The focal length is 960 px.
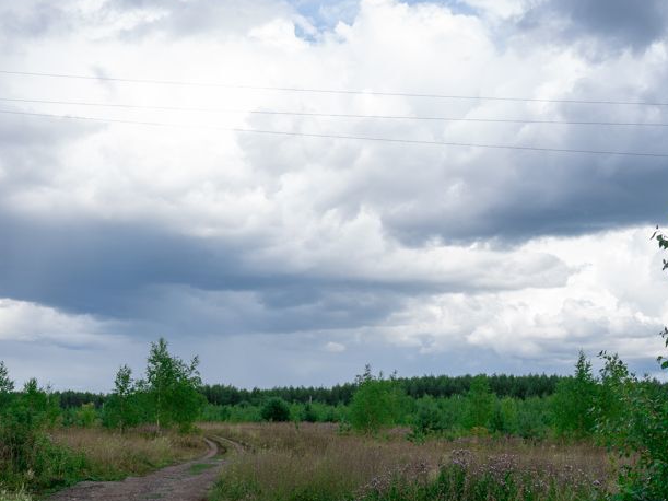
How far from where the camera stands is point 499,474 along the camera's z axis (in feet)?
55.0

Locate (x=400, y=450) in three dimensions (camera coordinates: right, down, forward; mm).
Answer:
(1893, 5690, 27060)

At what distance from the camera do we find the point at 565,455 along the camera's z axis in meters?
24.3

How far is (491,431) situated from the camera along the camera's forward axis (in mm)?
54667

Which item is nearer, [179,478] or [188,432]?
[179,478]

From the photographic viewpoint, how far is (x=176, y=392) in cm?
5510

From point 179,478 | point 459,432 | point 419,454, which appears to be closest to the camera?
point 419,454

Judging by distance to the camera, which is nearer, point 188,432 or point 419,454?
point 419,454

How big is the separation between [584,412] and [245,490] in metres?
25.1

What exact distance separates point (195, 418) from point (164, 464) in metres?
20.4

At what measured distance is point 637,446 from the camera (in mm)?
14380

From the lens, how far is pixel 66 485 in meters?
26.3

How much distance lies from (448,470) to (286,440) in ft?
78.5

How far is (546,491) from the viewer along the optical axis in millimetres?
16228

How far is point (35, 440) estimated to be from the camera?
26.5 meters

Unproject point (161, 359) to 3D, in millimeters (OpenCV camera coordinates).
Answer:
(-10060, 6348, 55273)

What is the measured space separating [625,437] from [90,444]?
23.3 meters

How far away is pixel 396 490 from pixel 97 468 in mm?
15528

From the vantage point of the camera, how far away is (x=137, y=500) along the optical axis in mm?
23158

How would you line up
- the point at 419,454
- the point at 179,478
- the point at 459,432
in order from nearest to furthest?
1. the point at 419,454
2. the point at 179,478
3. the point at 459,432

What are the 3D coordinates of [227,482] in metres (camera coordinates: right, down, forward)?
(-2.71, 5.93, 24.11)

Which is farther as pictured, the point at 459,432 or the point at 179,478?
the point at 459,432

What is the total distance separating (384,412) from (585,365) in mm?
11862
